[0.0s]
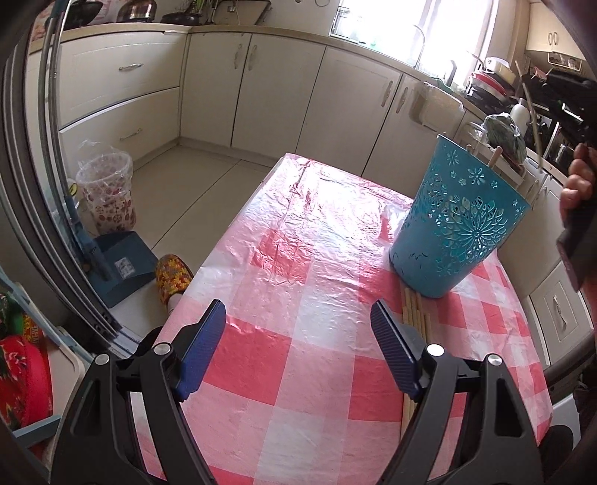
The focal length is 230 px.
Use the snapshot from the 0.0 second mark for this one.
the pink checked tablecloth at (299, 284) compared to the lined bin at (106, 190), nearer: The pink checked tablecloth
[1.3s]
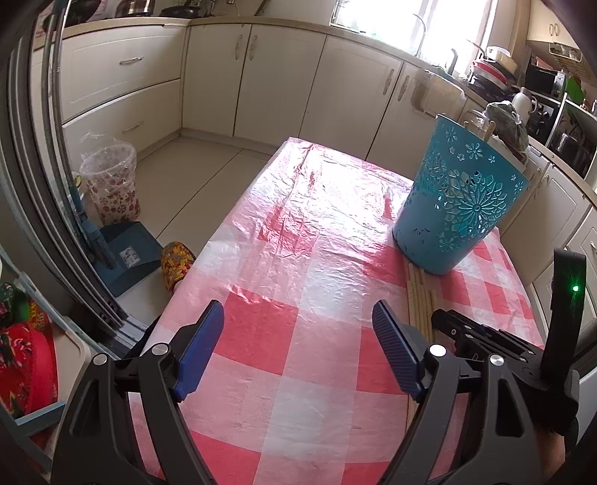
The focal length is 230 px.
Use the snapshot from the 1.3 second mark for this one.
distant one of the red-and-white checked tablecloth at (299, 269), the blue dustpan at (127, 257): The blue dustpan
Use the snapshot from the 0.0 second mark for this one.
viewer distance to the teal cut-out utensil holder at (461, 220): 17.3 cm
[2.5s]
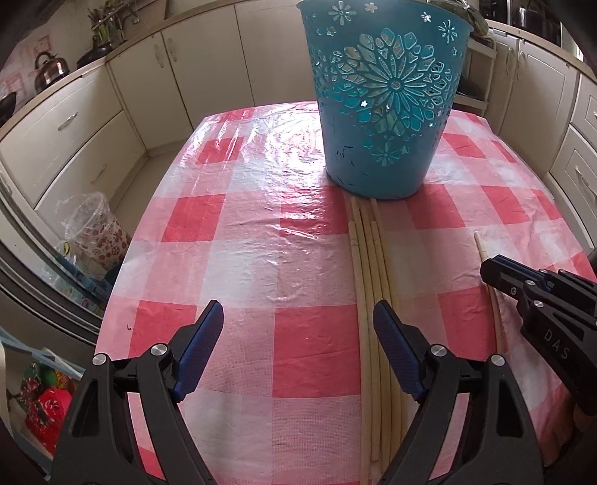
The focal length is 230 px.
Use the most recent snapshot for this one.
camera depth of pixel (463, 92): 63.2 cm
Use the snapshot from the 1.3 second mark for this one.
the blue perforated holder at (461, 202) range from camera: 17.7 cm
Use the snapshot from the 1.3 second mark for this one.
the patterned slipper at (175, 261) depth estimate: 54.6 cm
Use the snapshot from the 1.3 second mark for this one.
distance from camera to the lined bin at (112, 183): 53.4 cm
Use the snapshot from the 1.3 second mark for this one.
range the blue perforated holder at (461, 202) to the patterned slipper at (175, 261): 60.9 cm
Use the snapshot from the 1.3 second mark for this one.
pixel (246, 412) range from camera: 11.1 cm
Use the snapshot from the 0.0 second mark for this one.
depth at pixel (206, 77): 91.7 cm
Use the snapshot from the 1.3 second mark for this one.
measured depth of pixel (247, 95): 99.4 cm
